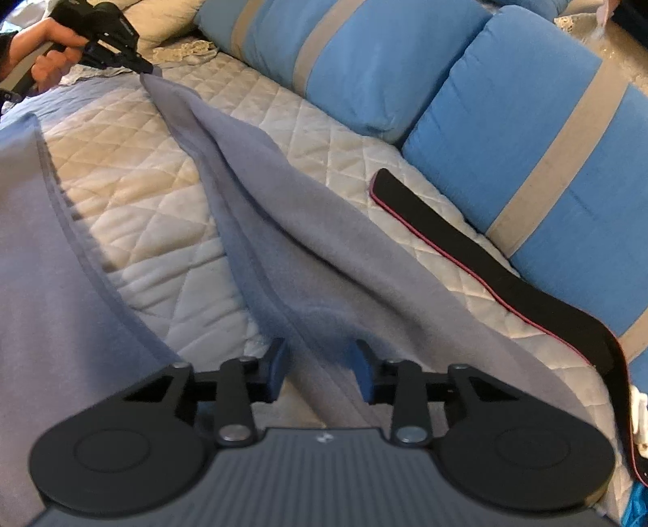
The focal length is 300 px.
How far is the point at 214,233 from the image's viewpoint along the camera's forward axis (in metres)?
0.215

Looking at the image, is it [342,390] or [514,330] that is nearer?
[342,390]

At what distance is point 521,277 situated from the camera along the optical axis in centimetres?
31.0

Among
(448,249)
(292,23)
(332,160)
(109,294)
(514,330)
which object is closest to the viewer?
(109,294)

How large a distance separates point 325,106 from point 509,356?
1.386ft

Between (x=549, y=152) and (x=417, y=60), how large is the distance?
222 millimetres

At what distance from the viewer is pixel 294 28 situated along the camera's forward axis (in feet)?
1.285

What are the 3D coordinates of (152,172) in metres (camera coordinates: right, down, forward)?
(-0.152, -0.089, 0.227)

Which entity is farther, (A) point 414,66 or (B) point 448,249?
(A) point 414,66

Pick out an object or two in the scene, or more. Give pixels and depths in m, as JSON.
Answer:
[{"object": "quilted bed cover", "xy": [134, 170], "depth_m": 0.223}, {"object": "grey-blue fleece garment", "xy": [284, 227], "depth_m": 0.218}]

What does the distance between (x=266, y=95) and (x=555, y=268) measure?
48.8 cm

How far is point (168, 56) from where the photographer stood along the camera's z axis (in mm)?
452

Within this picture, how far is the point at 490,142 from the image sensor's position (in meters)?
0.293

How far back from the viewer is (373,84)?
1.188ft

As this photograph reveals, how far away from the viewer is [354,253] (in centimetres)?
20.4

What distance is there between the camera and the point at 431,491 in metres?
0.040

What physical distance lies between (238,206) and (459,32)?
0.410 metres

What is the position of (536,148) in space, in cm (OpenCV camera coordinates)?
(24.6, -14.3, 25.7)
